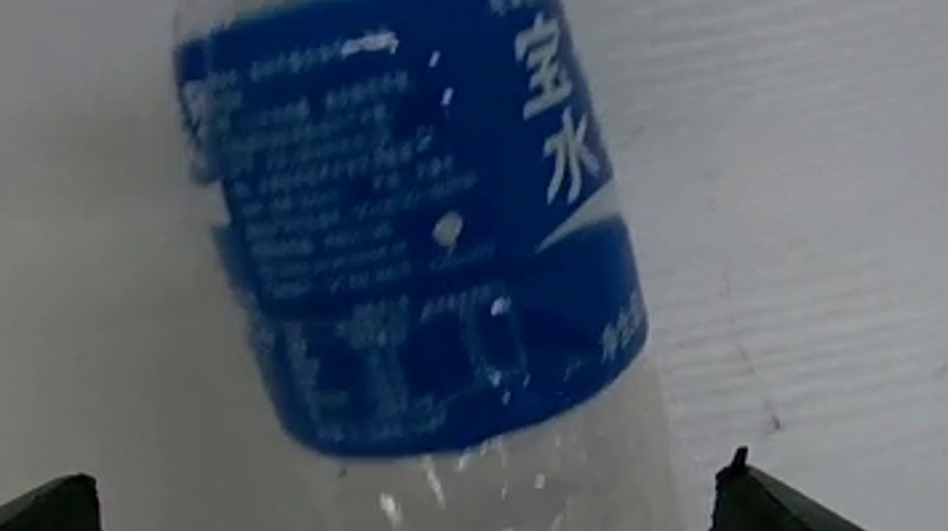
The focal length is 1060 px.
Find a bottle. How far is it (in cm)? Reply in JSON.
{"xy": [399, 161], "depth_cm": 14.5}
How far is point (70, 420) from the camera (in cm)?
22.7
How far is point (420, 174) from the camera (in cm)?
14.6
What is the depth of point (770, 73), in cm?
19.9
